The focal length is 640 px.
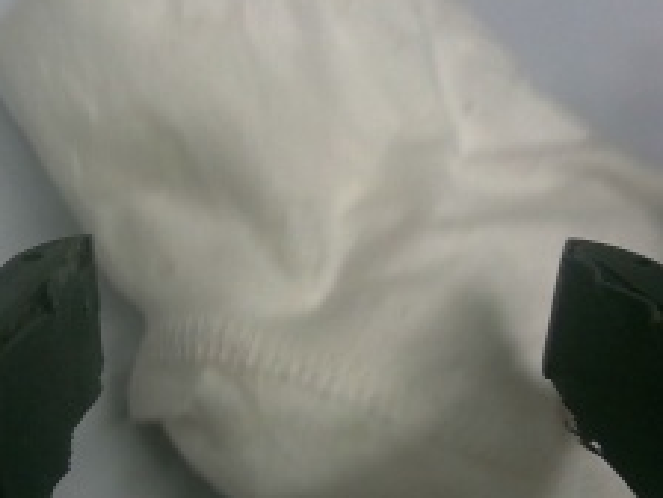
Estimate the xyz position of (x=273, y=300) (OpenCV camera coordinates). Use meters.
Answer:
(-0.010, 0.009, 0.106)

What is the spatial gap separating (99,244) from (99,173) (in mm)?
11

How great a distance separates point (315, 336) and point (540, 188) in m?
0.09

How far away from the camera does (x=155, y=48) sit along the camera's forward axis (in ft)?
0.32

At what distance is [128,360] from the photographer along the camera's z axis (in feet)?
0.36

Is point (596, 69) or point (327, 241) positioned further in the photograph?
point (596, 69)

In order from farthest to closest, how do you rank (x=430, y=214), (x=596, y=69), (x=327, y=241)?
(x=596, y=69)
(x=430, y=214)
(x=327, y=241)

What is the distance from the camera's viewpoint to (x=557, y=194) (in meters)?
0.17

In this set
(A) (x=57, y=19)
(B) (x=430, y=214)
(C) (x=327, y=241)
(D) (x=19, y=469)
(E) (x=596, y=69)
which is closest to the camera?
(D) (x=19, y=469)

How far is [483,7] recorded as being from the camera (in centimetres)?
22.2

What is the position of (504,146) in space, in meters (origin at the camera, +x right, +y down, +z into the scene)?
(0.044, -0.026, 0.171)

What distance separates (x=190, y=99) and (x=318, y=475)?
0.06 metres

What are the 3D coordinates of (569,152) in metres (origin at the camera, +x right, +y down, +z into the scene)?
(0.062, -0.025, 0.176)

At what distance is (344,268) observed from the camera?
118 mm

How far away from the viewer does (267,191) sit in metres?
0.11

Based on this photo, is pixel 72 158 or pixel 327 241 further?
pixel 327 241

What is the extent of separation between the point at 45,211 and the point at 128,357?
1.44 inches

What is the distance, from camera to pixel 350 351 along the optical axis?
0.10 meters

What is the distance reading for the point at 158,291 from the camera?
0.10m

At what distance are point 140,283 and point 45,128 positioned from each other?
0.091 ft

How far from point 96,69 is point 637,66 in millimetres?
208

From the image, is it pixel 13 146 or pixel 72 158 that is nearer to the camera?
pixel 72 158

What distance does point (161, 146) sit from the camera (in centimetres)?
9.9
